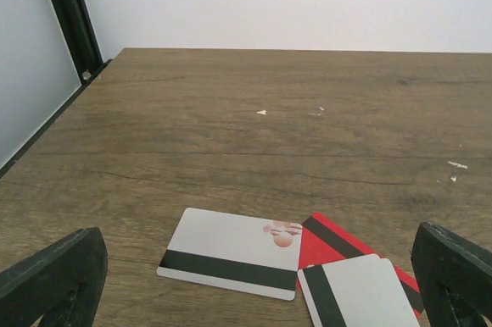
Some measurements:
From the camera's viewpoint, should the white card at pixel (220, 250) be moved left or right to close the sideways gap to the thin glossy red card at pixel (326, 244)?
Answer:
right
Which direction, left or right as seen in the image, should the thin glossy red card at pixel (326, 244) be nudged to get it farther from the white card at pixel (220, 250)?
Answer:
right
